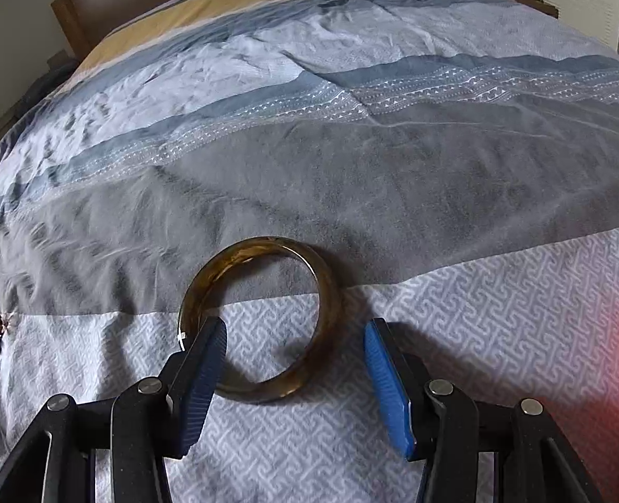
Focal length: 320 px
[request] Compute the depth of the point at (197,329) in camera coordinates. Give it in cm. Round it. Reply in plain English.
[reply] I'd say 14 cm.
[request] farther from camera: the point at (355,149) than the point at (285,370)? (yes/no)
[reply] yes
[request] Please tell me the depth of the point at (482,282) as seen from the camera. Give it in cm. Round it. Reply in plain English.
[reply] I'd estimate 12 cm.
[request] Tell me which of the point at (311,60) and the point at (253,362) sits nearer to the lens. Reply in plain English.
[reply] It's the point at (253,362).
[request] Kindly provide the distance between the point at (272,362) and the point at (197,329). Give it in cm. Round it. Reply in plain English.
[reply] Just about 4 cm.
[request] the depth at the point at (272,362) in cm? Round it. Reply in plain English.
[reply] Around 12 cm.
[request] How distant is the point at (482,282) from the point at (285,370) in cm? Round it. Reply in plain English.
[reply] The distance is about 9 cm.
